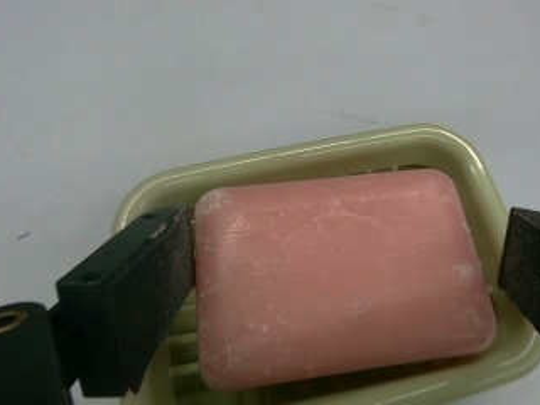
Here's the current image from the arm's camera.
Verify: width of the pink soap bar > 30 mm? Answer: Yes.
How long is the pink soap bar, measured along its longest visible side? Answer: About 73 mm.
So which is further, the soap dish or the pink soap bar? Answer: The soap dish.
